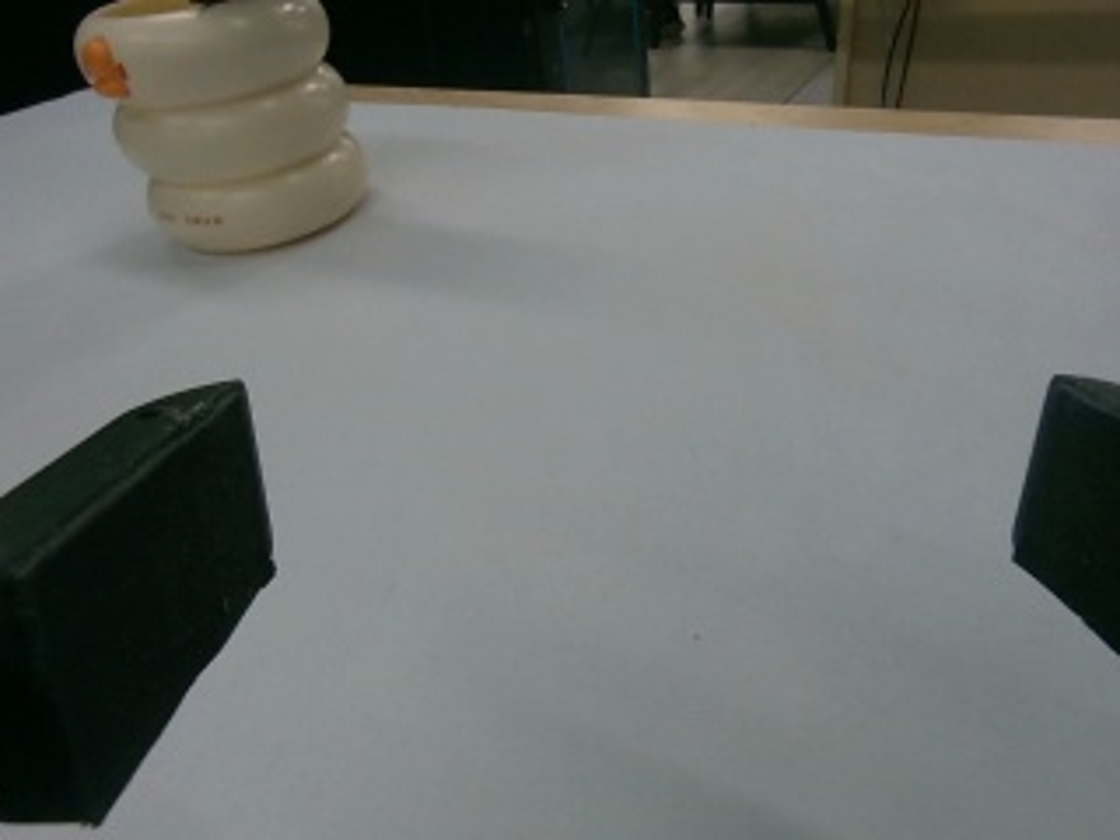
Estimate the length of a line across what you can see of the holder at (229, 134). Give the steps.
True size ≈ 9.6 cm
Edges: (121, 144), (341, 84)
Size in the image = √((341 − 121)² + (144 − 84)²) = 228 px
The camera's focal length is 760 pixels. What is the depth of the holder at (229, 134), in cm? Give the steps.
Distance from the camera = focal length × true size / size in the image = 760 × 9.6 / 228 = 32.0 cm
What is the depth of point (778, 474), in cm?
20.2
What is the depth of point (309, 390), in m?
0.257
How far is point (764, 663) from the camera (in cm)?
15.9
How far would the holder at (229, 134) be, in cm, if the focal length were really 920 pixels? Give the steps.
Distance from the camera = focal length × true size / size in the image = 920 × 9.6 / 228 = 38.7 cm
